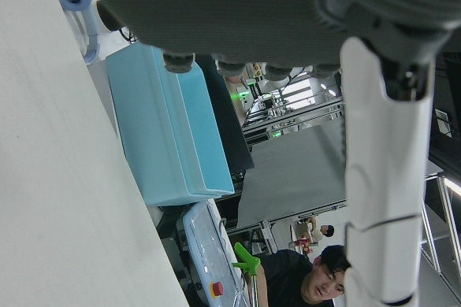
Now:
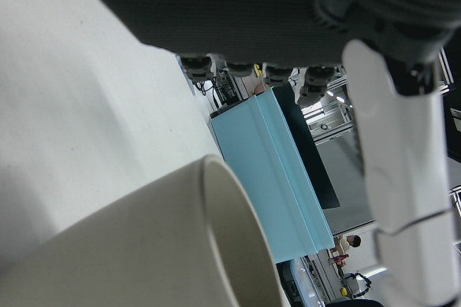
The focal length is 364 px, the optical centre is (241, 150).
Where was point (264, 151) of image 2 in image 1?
[151, 91]
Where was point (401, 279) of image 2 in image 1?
on the gripper
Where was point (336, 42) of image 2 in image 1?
on the gripper
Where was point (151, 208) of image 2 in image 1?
out of view
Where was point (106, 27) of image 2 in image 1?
out of view
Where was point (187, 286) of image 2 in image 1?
out of view
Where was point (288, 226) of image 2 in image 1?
[165, 167]
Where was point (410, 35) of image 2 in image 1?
on the gripper
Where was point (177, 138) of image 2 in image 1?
[5, 43]
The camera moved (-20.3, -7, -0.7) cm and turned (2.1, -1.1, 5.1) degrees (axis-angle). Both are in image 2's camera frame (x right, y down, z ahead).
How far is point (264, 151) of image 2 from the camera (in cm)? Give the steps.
In image 1: (151, 91)
Lens distortion: small
With the camera's turn undone = (151, 91) rotated by (-2.1, 1.1, -5.1) degrees = (155, 113)
Parallax in x = 155 - 264 = -109 px
Pixels from centre = 155 - 241 = -86 px
Depth = (focal length * move right - pixels from centre * move ahead) / parallax = (364 * (-20.3) - (-86) * (-0.7)) / (-109) = (-7389.2 - 60.2) / (-109) = -7449.4 / (-109) = 68.3 cm
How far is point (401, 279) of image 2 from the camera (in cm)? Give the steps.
In image 1: it moves with the camera, so can't triangulate
Estimated depth ~ 8.9 cm
